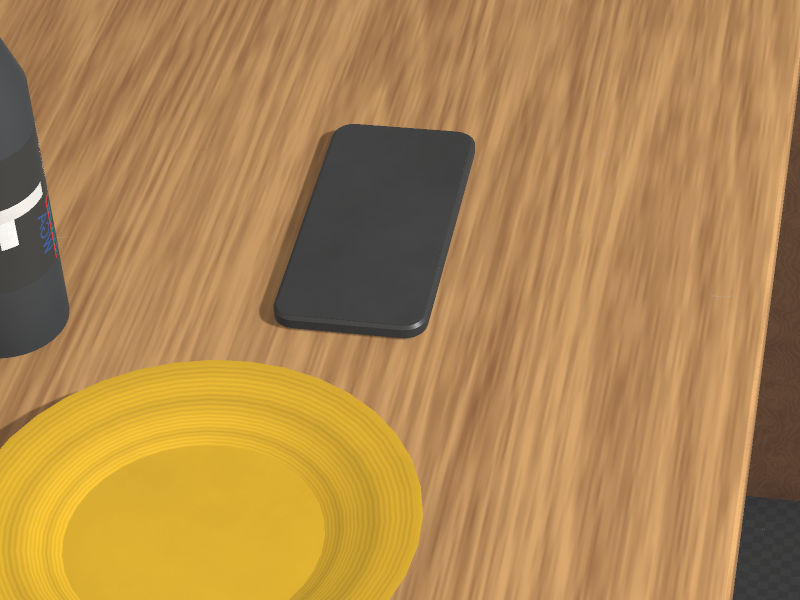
Euclidean the spot at pixel (234, 484)–the phone near (376, 232): 18.0cm
the phone near (376, 232) range from camera: 121.7cm
the spot at pixel (432, 289) depth from viewpoint: 118.3cm
true distance the spot at pixel (22, 156) to the spot at pixel (456, 179): 24.2cm
viewer distance to the spot at pixel (22, 156): 111.1cm
the spot at pixel (234, 484) distance to camera: 109.5cm
estimated depth of the spot at pixel (456, 179): 124.6cm
the spot at pixel (253, 574) to the spot at pixel (432, 289) dist: 19.6cm
